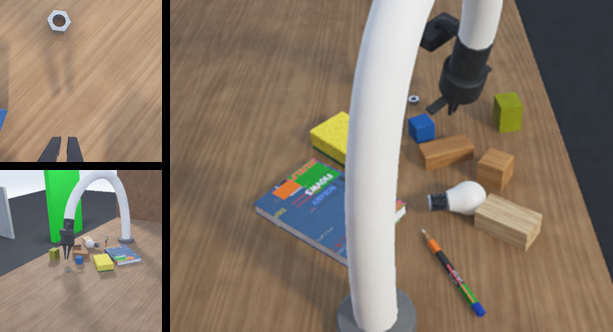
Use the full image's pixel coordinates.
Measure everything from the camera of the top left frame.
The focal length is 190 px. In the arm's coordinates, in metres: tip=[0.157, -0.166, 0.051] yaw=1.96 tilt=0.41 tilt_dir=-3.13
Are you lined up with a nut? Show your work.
Nut: at (60, 17)
Going straight down, the gripper lands at: (62, 134)
Error right in the picture ≈ -0.003 m
Error up in the picture ≈ 0.092 m
Picture right, in the arm's axes = (cos(yaw), sin(yaw)) = (cos(1.96), sin(1.96)) = (-0.379, 0.925)
Picture up, in the arm's axes = (-sin(yaw), cos(yaw)) = (-0.925, -0.379)
Move = error right × picture right + error up × picture up = -0.003 × (-0.379, 0.925) + 0.092 × (-0.925, -0.379) = (-0.084, -0.038) m
Target = tip + move = (0.157, -0.166) + (-0.084, -0.038) = (0.073, -0.204) m
Length of the move = √((-0.084)² + (-0.038)²) = 0.092 m
Lined up (within 0.02 m)? 0.092 ≥ 0.02, so no
